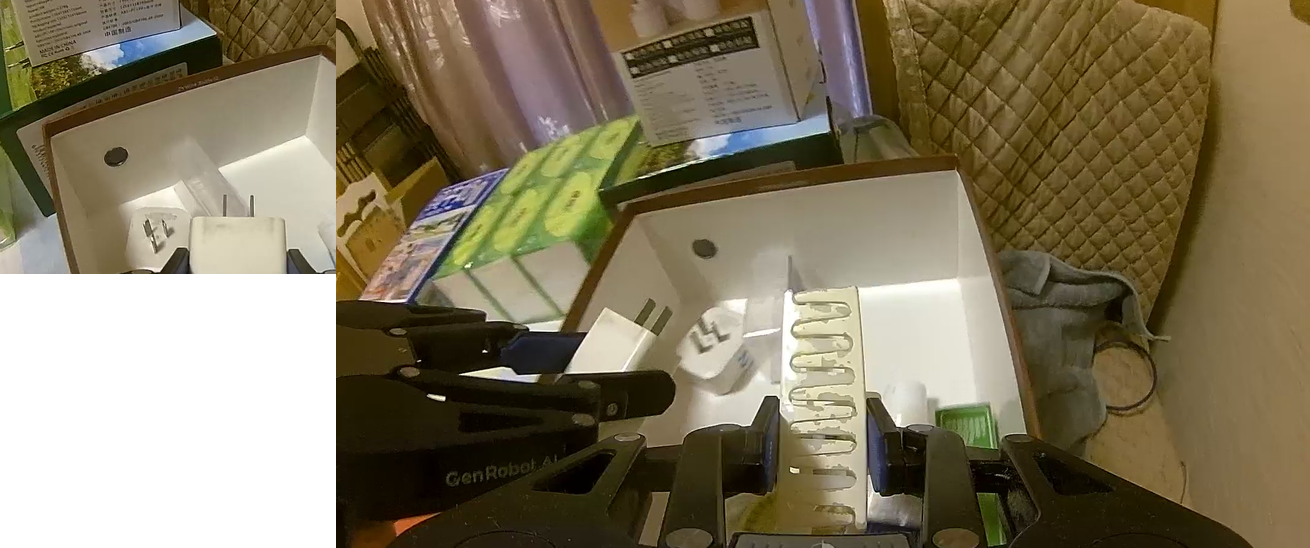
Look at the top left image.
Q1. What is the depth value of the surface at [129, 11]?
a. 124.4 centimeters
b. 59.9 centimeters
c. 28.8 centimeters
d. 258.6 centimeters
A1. c

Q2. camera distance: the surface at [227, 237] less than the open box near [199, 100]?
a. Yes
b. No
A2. a

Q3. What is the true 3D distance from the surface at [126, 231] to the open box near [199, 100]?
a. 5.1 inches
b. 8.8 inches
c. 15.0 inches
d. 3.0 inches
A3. a

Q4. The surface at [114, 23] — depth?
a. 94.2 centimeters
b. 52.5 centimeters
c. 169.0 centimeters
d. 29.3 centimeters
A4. d

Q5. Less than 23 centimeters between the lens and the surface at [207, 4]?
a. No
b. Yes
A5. a

